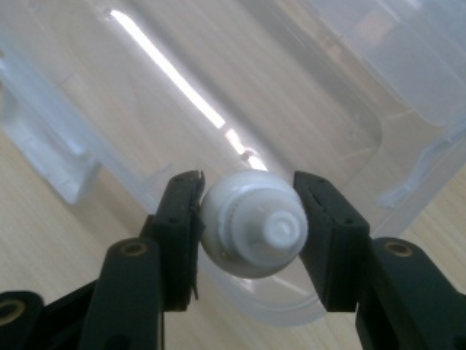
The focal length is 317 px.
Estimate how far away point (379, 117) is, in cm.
26.4
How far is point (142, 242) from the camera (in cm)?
7.2
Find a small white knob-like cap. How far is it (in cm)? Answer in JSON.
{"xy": [255, 222], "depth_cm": 7.4}
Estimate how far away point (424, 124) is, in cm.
26.6
